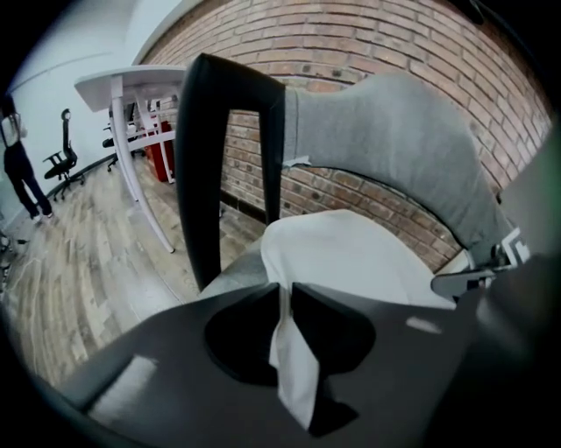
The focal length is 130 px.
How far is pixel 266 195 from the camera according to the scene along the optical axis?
21.2 centimetres

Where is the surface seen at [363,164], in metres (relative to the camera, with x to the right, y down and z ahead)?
(0.170, -0.117, 0.239)

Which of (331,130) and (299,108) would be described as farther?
(331,130)

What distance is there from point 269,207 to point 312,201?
398mm

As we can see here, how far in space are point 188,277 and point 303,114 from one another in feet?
2.47

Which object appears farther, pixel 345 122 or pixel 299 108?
pixel 345 122

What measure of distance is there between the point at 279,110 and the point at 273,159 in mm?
61

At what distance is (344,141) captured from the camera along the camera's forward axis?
0.21 metres

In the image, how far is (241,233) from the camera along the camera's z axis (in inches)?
30.10

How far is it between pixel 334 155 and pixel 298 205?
42.1 cm

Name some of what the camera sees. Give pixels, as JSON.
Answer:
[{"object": "white cover", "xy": [294, 376]}]

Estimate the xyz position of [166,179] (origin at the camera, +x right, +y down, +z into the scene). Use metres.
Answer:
(-1.111, -0.388, 1.001)

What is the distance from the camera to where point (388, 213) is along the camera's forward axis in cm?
44.1

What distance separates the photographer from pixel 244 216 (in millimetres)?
859

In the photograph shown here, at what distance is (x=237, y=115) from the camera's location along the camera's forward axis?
0.52 meters

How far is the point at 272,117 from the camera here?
0.411 feet

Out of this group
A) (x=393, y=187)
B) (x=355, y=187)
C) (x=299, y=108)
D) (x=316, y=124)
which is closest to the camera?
(x=299, y=108)

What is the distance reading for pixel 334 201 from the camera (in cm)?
53.7
